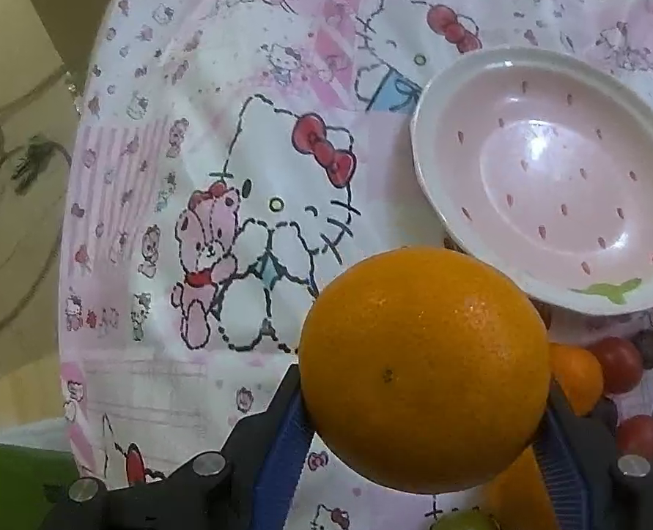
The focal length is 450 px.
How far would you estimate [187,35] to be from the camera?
290mm

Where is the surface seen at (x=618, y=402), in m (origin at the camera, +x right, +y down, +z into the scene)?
(0.154, 0.077, 0.199)

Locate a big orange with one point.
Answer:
(425, 368)

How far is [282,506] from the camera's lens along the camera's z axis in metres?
0.081

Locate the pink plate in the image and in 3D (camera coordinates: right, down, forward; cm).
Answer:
[557,181], at (14.4, -5.4, 25.6)

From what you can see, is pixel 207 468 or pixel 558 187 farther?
pixel 558 187

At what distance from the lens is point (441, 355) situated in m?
0.087

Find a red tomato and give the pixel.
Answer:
[619, 364]

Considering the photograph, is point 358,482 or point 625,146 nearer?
point 358,482

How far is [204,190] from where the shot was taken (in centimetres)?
23.2

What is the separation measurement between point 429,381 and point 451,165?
190 mm

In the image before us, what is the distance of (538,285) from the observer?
0.661ft

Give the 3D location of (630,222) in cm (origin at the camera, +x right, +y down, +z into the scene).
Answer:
(19.3, -2.8, 24.1)

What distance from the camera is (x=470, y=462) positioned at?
8.5 centimetres

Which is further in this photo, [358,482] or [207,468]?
[358,482]

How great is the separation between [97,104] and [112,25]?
63 millimetres

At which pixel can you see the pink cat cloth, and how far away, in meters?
[242,35], 0.266 meters

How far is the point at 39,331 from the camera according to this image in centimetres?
75.3

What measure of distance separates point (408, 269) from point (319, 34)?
0.241 meters

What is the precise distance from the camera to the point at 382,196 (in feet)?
0.789

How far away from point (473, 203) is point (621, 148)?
5.20 inches
